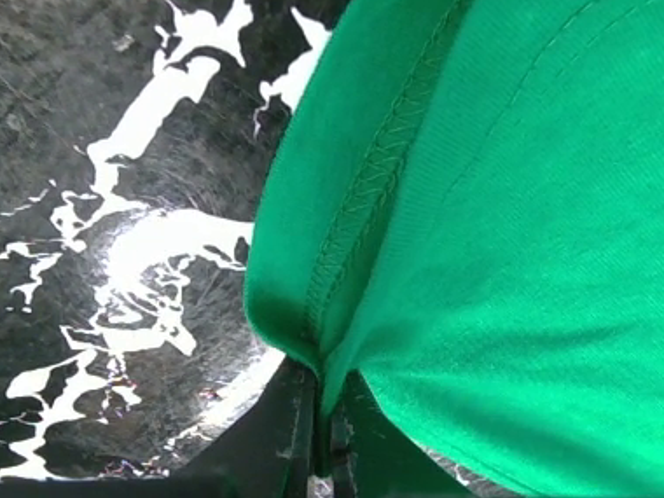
camera proximity the surface at (628,194) vs the surface at (421,355) = surface at (628,194)
the surface at (402,411) depth estimate (inches) = 6
the surface at (205,69) observed depth (inches) = 4
nearer the camera, the surface at (55,359) or the surface at (266,390) = surface at (266,390)
